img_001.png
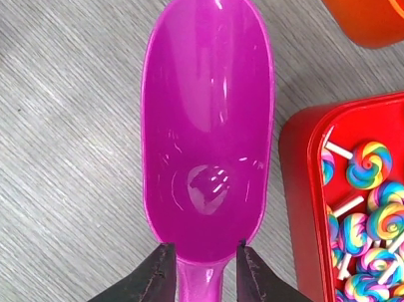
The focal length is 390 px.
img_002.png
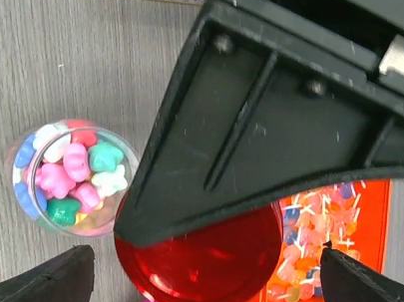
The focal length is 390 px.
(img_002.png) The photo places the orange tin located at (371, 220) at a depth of 484 millimeters.
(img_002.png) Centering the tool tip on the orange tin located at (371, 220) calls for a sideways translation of 199 millimeters right.
